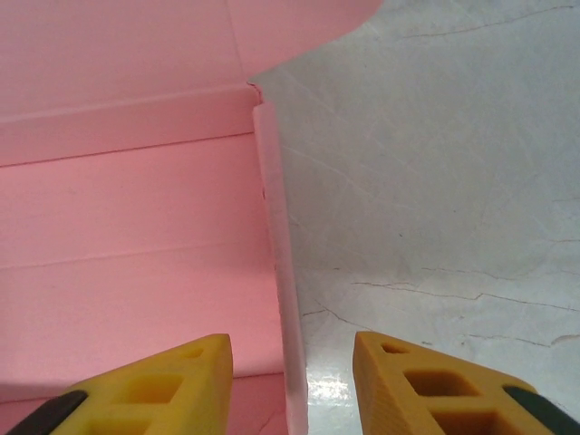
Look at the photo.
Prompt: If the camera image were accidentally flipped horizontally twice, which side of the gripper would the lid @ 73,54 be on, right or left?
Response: left

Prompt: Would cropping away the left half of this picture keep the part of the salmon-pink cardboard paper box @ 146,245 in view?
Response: no

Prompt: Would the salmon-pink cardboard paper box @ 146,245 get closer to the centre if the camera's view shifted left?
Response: yes

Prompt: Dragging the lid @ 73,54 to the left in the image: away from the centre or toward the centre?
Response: away from the centre

